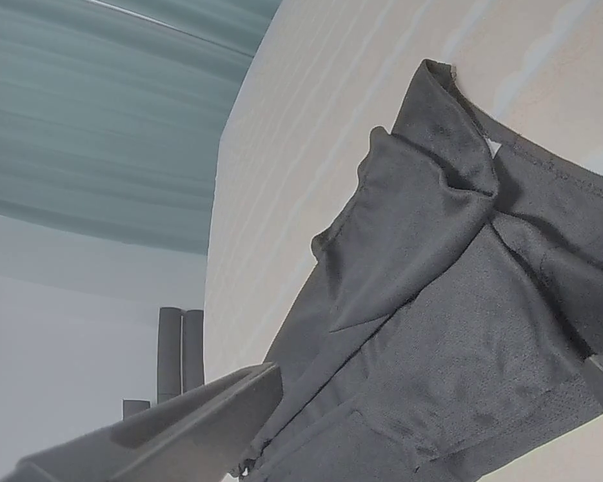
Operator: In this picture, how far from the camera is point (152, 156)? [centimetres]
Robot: 207.4 centimetres
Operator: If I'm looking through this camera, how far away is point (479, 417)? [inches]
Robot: 5.4 inches
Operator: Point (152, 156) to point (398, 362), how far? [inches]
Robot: 86.5 inches
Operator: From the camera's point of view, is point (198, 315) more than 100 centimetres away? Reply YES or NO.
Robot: YES
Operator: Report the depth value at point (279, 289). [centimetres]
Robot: 47.6 centimetres
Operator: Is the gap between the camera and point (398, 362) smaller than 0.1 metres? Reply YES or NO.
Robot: NO
